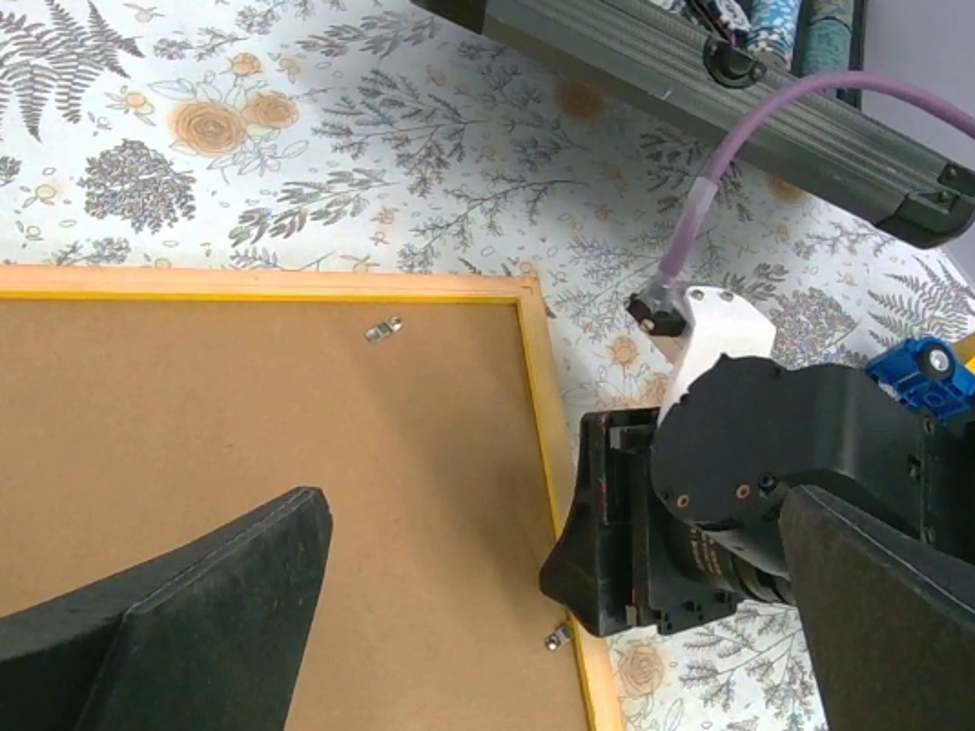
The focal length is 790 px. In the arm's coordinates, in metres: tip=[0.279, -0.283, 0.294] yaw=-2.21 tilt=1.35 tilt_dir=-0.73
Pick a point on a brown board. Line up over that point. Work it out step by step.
Brown board: pixel (11, 465)
Where the gripper would land: (365, 670)
Error right in the image ≈ -0.174 m
Error up in the image ≈ 0.083 m
Image right, in the arm's axes = (cos(yaw), sin(yaw)) = (cos(-2.21), sin(-2.21)) = (-0.597, -0.803)
Image up, in the arm's axes = (-sin(yaw), cos(yaw)) = (0.803, -0.597)
Move = error right × image right + error up × image up = -0.174 × (-0.597, -0.803) + 0.083 × (0.803, -0.597) = (0.171, 0.090) m
Target = tip + move = (0.279, -0.283) + (0.171, 0.090) = (0.450, -0.193) m
Distance to move = √(0.171² + 0.090²) = 0.193 m
Lined up already (within 0.02 m)? 0.193 ≥ 0.02, so no
